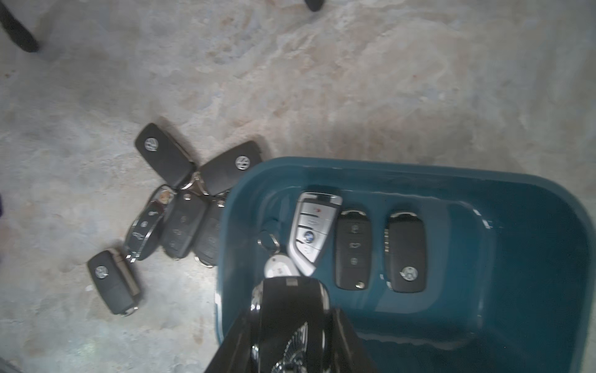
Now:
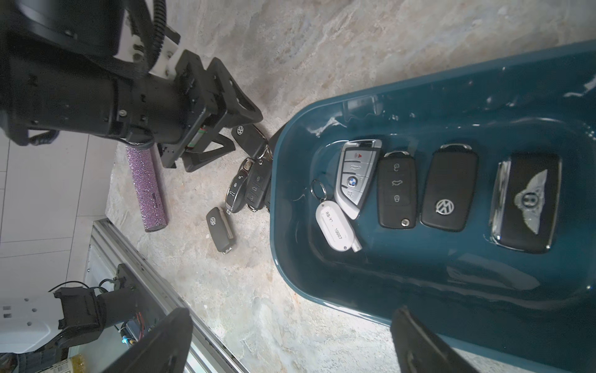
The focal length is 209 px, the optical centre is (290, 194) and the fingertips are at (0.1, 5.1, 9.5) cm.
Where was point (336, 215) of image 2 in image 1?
[289, 273]
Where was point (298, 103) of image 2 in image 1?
[241, 124]
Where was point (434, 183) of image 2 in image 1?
[397, 251]
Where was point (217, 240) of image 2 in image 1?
[110, 298]
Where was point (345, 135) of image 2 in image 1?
[300, 182]
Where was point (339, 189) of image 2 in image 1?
[294, 243]
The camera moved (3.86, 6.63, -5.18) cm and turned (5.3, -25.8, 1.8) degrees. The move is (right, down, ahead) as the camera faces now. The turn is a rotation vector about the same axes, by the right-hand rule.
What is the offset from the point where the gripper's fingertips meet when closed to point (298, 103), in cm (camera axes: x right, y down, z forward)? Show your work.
Same point in image 1: (241, 124)
Lens distortion: small
Without the rotation = (241, 124) rotated by (-5.3, 25.8, -1.8) degrees = (335, 145)
Shift in y = 145 - 103 = 42 px
Pixels from centre = 145 - 194 = -49 px
Depth = (focal length * move down - pixels from centre * move ahead) / shift = (209 * 6.63 - (-49) * (-5.18)) / 42 = (1385.67 - 253.82) / 42 = 1131.85 / 42 = 26.9 cm
Right of the camera ≈ 1.0 cm
Down from the camera ≈ -10.9 cm
Offset = (right, down, depth) - fingertips = (1.0, -10.9, 26.9) - (0.1, 5.1, 9.5) = (0.9, -16.0, 17.4) cm
Between the fingers? no
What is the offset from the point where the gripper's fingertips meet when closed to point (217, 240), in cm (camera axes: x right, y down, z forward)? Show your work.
Same point in image 1: (110, 298)
Lens distortion: small
Without the rotation = (110, 298) rotated by (-5.3, 25.8, -1.8) degrees = (233, 300)
Shift in y = 300 - 240 = 60 px
Pixels from centre = 300 - 194 = 106 px
Depth = (focal length * move down - pixels from centre * move ahead) / shift = (209 * 6.63 - 106 * (-5.18)) / 60 = (1385.67 - (-549.08)) / 60 = 1934.75 / 60 = 32.2 cm
Right of the camera ≈ -11.3 cm
Down from the camera ≈ 6.7 cm
Offset = (right, down, depth) - fingertips = (-11.3, 6.7, 32.2) - (0.1, 5.1, 9.5) = (-11.4, 1.6, 22.7) cm
Between the fingers? no
